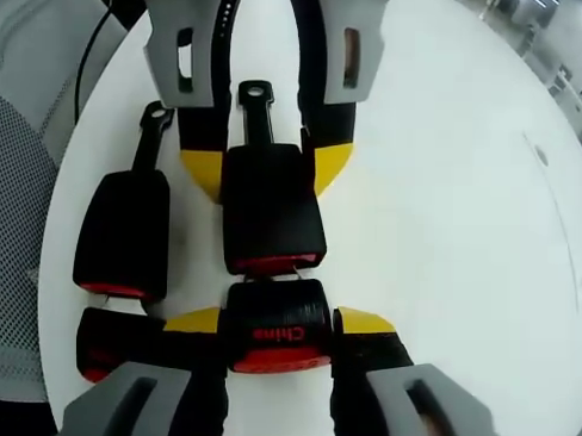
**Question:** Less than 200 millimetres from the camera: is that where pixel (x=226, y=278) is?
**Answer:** Yep

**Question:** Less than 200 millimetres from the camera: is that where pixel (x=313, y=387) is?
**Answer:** Yep

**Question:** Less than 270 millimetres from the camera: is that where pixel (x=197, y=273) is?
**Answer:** Yep

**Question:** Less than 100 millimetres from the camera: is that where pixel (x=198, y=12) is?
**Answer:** Yep

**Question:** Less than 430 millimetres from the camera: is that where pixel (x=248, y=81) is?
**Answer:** Yep

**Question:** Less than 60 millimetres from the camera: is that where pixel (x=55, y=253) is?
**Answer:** Nope

